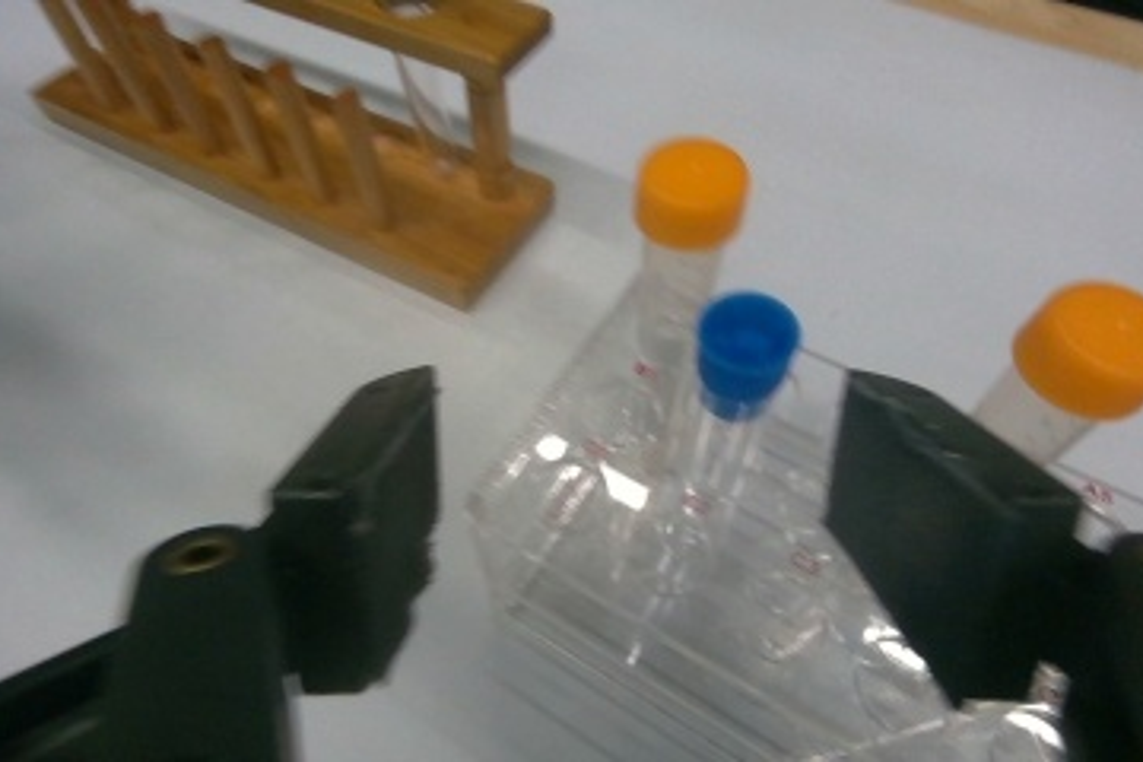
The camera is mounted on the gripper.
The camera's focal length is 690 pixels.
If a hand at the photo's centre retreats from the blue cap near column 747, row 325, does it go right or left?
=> left
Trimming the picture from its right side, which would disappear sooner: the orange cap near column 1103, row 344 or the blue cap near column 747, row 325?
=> the orange cap
